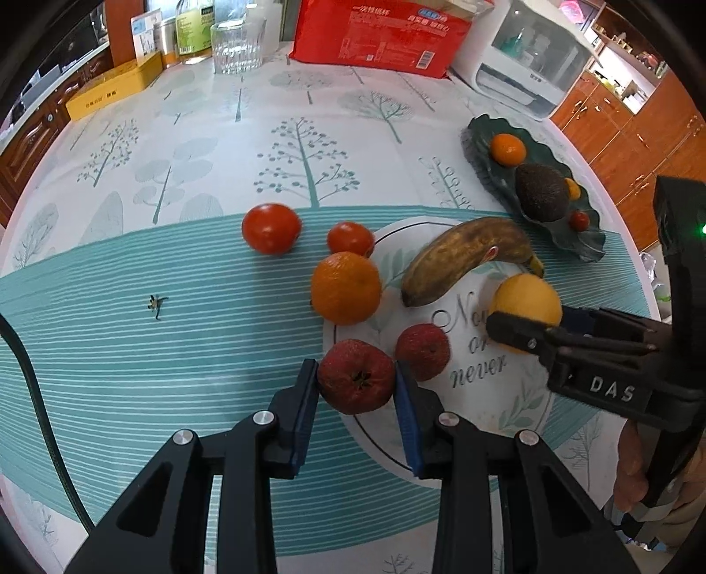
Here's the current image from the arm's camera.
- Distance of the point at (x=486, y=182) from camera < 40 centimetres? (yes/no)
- Yes
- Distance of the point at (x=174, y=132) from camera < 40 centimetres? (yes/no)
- Yes
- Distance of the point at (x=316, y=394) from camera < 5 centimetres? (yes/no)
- No
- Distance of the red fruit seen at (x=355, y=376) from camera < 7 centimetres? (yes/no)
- No
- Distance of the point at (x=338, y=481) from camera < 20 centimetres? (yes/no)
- Yes
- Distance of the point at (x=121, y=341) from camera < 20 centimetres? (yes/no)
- Yes
